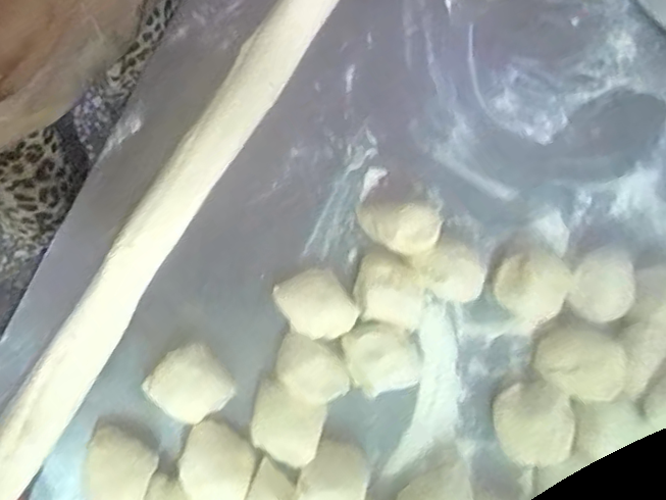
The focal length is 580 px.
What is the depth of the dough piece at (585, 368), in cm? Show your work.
Edges: (533, 363), (627, 363)
Physical size: about 7.0 cm
Apparent size = 627 - 533 = 94 px
Distance from the camera = focal length * physical size / apparent size = 580 * 7.0 / 94 = 43.2 cm
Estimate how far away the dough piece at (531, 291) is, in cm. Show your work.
Edges: (492, 286), (570, 286)
Physical size: about 5.9 cm
Apparent size = 570 - 492 = 78 px
Distance from the camera = focal length * physical size / apparent size = 580 * 5.9 / 78 = 43.9 cm
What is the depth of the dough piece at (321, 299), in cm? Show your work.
Edges: (295, 274), (339, 336)
Physical size: about 5.6 cm
Apparent size = sqrt((339 - 295)^2 + (336 - 274)^2) = 76 px
Distance from the camera = focal length * physical size / apparent size = 580 * 5.6 / 76 = 42.7 cm
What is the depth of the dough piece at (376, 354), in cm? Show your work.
Edges: (343, 358), (421, 358)
Physical size: about 5.7 cm
Apparent size = 421 - 343 = 78 px
Distance from the camera = focal length * physical size / apparent size = 580 * 5.7 / 78 = 42.4 cm
